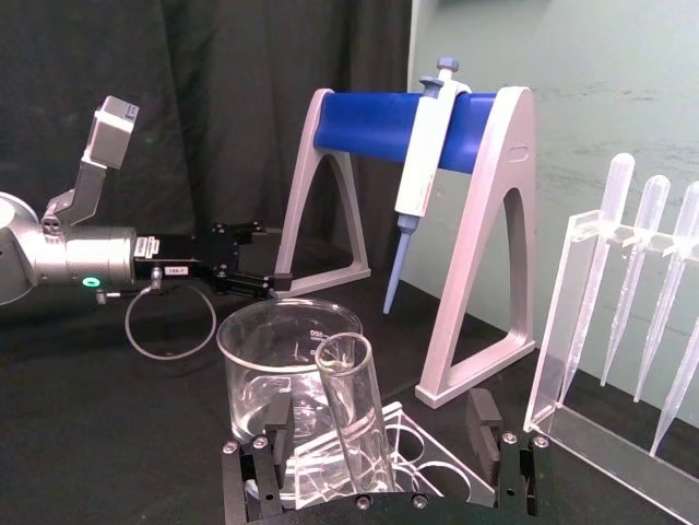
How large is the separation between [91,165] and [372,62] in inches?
28.45

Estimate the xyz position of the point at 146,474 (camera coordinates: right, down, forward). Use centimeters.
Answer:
(-15.0, 15.7, 31.8)

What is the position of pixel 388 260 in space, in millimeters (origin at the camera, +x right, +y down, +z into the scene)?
(101, -6, 1095)

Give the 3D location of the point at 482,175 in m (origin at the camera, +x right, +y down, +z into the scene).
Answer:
(0.108, -0.071, 0.348)

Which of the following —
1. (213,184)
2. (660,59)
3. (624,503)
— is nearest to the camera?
(624,503)

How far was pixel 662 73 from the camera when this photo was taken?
1.917 feet

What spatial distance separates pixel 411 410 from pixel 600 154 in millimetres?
529

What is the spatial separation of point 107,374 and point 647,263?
0.730 m

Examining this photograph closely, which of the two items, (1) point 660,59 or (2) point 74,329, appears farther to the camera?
(1) point 660,59

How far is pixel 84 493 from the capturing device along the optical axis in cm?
30.2

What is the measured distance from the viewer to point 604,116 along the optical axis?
65.5 centimetres

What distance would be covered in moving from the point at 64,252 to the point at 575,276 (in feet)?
1.384

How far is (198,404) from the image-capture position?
1.277 ft

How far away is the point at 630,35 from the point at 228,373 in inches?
27.75

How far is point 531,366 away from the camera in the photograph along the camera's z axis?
46.1cm

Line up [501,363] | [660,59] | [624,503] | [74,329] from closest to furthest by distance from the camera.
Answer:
[624,503] < [501,363] < [74,329] < [660,59]

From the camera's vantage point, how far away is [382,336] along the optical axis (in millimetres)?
523

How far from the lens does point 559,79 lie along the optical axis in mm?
697

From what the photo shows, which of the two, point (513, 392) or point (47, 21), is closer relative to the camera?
point (513, 392)

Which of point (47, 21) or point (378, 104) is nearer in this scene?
point (378, 104)

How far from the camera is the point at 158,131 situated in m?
0.769

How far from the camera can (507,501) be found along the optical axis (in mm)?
118

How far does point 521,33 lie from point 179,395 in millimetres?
768
